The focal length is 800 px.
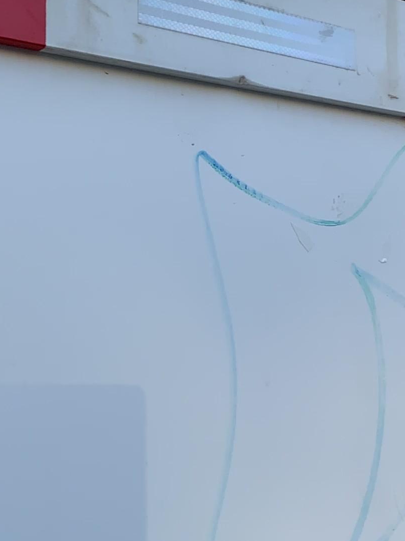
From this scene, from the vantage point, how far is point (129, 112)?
79 centimetres

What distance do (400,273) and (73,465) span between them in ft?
1.56

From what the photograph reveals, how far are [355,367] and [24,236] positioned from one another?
43 centimetres

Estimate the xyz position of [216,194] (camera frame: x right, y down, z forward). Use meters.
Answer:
(0.01, -0.08, 0.85)

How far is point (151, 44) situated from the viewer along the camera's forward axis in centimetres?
78

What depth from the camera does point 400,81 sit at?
99cm

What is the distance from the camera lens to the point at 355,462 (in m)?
0.95

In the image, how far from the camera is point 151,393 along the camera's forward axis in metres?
0.80

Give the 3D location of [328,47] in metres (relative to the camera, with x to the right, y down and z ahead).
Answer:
(0.15, -0.26, 0.91)

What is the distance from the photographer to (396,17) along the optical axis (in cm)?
98

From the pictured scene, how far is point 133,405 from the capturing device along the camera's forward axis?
0.79 metres

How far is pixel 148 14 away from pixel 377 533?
2.14ft

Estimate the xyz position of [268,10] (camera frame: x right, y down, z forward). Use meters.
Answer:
(0.07, -0.29, 0.85)

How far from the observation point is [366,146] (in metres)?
0.98

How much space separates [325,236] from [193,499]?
32 centimetres

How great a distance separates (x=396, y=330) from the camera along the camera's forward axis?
39.3 inches

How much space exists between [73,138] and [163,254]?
0.15 m
